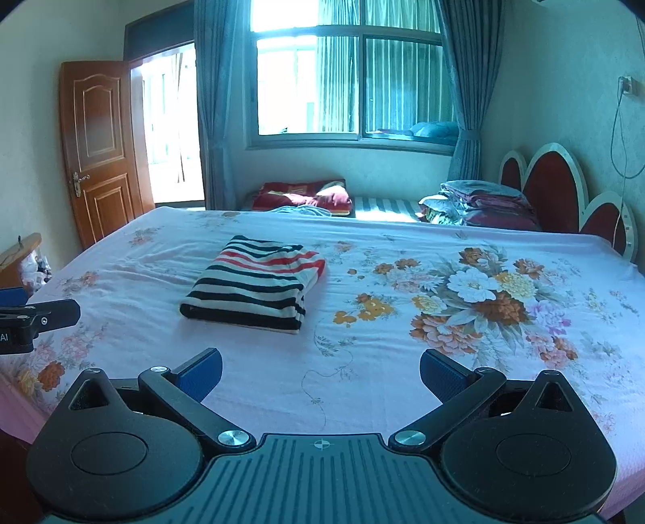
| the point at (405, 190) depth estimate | 7.2 ft |
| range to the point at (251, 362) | 1.4 ft |
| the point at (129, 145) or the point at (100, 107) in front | the point at (100, 107) |
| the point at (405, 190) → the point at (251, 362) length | 6.8 ft |
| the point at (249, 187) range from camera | 7.5 ft |
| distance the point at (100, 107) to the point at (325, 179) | 6.7 ft |
